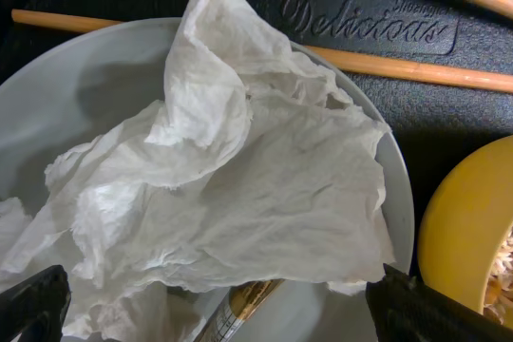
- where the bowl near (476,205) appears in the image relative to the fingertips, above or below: above
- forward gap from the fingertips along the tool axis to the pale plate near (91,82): 3.8 centimetres
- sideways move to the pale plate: left by 4.3 centimetres
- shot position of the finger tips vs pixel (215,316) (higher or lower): higher
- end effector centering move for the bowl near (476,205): right by 9.9 centimetres; up by 0.9 centimetres
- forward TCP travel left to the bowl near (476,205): 2.9 centimetres
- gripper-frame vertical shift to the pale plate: up by 5.3 centimetres
